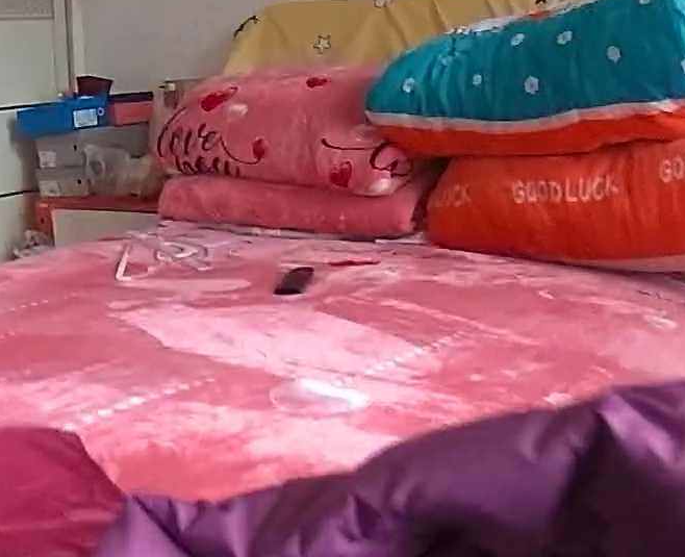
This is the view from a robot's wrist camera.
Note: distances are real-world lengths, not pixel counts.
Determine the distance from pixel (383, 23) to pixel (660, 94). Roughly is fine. 924 mm
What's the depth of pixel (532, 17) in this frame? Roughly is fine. 1173 mm
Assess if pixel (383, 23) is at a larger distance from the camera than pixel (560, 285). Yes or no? Yes
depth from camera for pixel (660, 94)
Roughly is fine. 973 mm
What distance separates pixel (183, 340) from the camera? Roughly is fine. 801 mm
